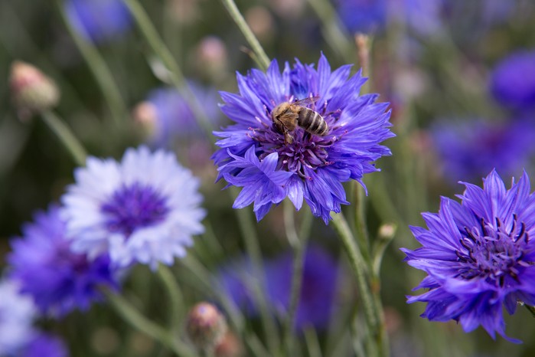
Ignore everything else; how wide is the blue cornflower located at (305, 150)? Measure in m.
Roughly 0.039 m
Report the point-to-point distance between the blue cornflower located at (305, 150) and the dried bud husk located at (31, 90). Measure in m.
Roughly 0.103 m
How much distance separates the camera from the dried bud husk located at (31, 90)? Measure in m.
Roughly 0.295 m
